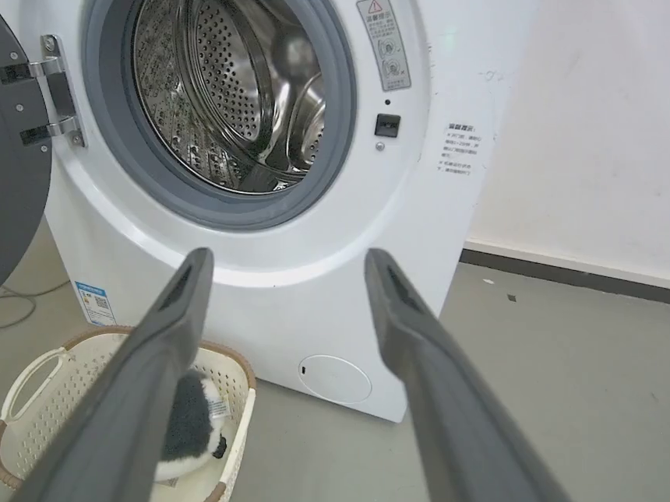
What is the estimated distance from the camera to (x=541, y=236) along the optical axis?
3.084ft

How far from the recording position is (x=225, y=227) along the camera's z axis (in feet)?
1.656

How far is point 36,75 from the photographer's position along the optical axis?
1.307 feet

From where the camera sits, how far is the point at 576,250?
3.090 feet

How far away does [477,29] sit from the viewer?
1.013 ft

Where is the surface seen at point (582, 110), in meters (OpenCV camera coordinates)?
(0.468, -0.269, 0.772)

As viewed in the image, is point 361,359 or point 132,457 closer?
point 132,457

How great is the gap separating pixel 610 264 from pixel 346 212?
2.596 ft

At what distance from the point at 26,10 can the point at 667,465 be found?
110.9cm

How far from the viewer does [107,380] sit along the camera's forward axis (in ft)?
0.217

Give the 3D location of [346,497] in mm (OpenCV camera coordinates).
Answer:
(15, 352, 555)

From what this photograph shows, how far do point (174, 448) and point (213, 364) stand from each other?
123 mm

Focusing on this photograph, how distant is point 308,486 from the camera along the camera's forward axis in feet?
1.830

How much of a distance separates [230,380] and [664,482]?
2.210 ft

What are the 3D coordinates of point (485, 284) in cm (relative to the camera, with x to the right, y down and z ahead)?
(36.0, 8.1, 98.1)

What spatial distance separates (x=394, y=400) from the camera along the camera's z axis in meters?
0.594

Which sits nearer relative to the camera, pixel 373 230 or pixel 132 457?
pixel 132 457

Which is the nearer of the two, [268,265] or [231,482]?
[231,482]

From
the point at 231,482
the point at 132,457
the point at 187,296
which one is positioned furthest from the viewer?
the point at 231,482

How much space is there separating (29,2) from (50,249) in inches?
29.55

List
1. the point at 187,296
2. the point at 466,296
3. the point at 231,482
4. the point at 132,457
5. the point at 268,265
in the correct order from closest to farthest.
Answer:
the point at 132,457 < the point at 187,296 < the point at 231,482 < the point at 268,265 < the point at 466,296

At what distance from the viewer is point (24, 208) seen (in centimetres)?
42.9

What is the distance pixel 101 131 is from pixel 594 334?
1.004 m
